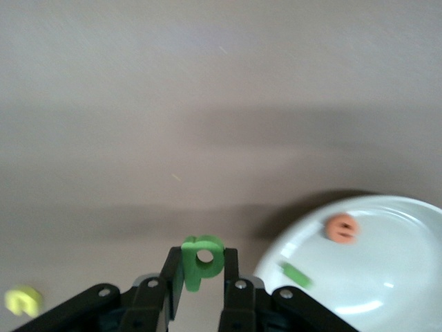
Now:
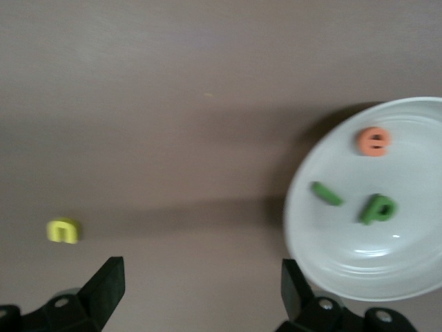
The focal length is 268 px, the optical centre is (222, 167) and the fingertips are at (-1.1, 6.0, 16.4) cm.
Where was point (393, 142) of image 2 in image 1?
[362, 229]
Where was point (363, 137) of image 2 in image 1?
[333, 224]
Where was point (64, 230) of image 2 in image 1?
[25, 303]
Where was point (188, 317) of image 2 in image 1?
out of view
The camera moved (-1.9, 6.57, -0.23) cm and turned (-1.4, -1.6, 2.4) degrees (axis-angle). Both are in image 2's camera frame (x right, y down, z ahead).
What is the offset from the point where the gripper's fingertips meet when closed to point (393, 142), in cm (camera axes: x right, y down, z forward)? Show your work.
Same point in image 1: (362, 229)
Lens distortion: small
Without the rotation = (362, 229) rotated by (1.4, 1.6, -2.4) degrees = (373, 217)
Shift in y = 217 - 142 = 75 px
Pixels from centre = 217 - 167 = 50 px
Depth = (focal length * move down - pixels from centre * move ahead) / shift = (268 * 6.57 - 50 * (-0.23)) / 75 = (1760.76 - (-11.5)) / 75 = 1772.26 / 75 = 23.6 cm
Right of the camera = (x - centre x) * depth / focal length = (393 - 222) * 23.6 / 268 = 15.1 cm
Down from the camera = (y - centre y) * depth / focal length = (142 - 167) * 23.6 / 268 = -2.2 cm
Offset = (right, down, depth) - fingertips = (15.1, -2.2, 23.6) - (-1.1, 6.0, 16.4) = (16.2, -8.2, 7.2) cm
Between the fingers? no
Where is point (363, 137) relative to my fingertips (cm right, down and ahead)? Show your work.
Same point in image 1: (333, 224)
Lens distortion: small
Without the rotation = (333, 224) rotated by (1.4, 1.6, -2.4) degrees = (344, 213)
Shift in y = 213 - 137 = 76 px
Pixels from centre = 213 - 167 = 46 px
Depth = (focal length * move down - pixels from centre * move ahead) / shift = (268 * 6.57 - 46 * (-0.23)) / 76 = (1760.76 - (-10.58)) / 76 = 1771.34 / 76 = 23.3 cm
Right of the camera = (x - centre x) * depth / focal length = (363 - 222) * 23.3 / 268 = 12.3 cm
Down from the camera = (y - centre y) * depth / focal length = (137 - 167) * 23.3 / 268 = -2.6 cm
Offset = (right, down, depth) - fingertips = (12.3, -2.6, 23.3) - (-1.1, 6.0, 16.4) = (13.4, -8.6, 6.9) cm
Between the fingers? no
